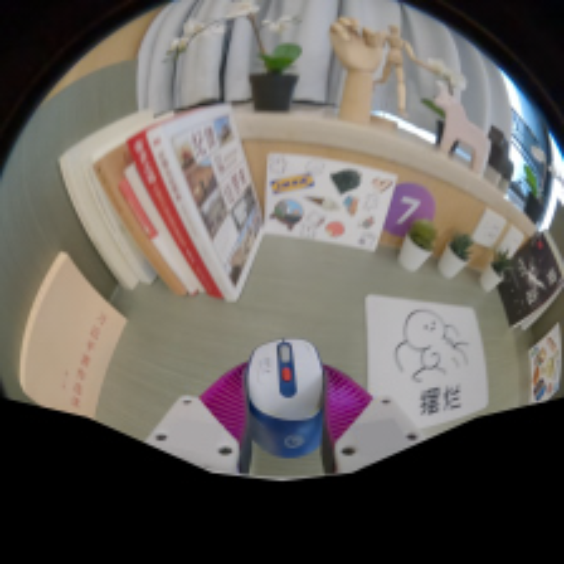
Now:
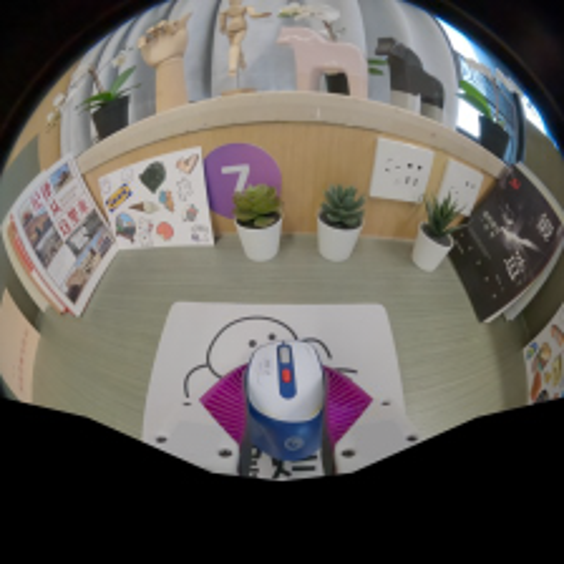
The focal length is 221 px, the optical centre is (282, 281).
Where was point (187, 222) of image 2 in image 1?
[361, 228]
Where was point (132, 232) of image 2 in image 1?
[294, 221]
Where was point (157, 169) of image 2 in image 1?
[353, 177]
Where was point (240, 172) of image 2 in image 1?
[412, 205]
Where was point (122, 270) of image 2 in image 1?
[284, 257]
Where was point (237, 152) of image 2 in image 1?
[418, 191]
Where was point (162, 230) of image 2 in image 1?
[332, 227]
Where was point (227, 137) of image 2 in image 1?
[416, 178]
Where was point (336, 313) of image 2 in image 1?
[456, 312]
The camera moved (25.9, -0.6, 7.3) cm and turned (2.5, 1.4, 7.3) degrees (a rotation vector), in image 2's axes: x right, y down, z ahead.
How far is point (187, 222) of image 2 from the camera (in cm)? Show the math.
Same point in image 1: (361, 228)
Lens distortion: too large to triangulate
Depth by eye: about 29.9 cm
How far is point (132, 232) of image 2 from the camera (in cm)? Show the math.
Same point in image 1: (294, 221)
Lens distortion: too large to triangulate
Depth by eye: about 30.9 cm
